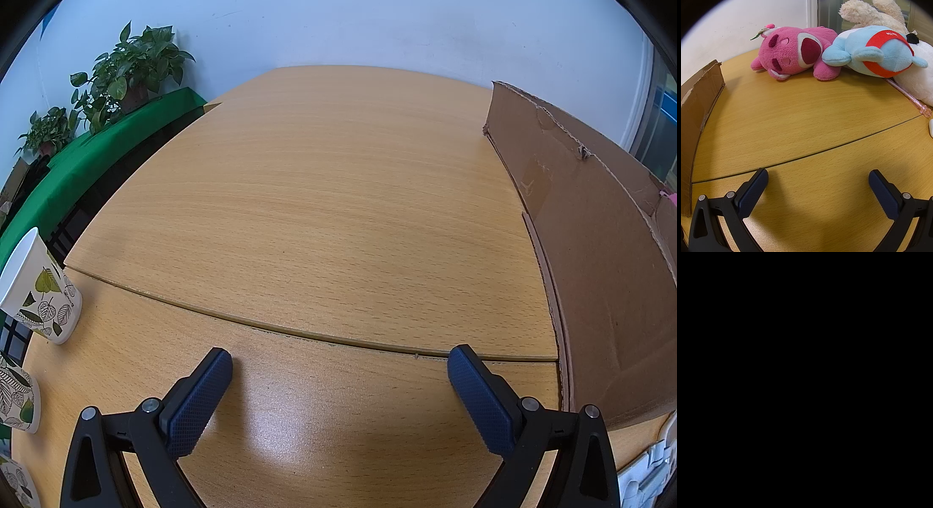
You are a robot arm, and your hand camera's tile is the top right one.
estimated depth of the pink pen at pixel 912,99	0.171 meters
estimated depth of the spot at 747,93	0.219 meters
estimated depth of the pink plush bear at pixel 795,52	0.186 meters
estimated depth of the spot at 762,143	0.138 meters
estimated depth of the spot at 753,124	0.158 meters
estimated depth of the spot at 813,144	0.132 meters
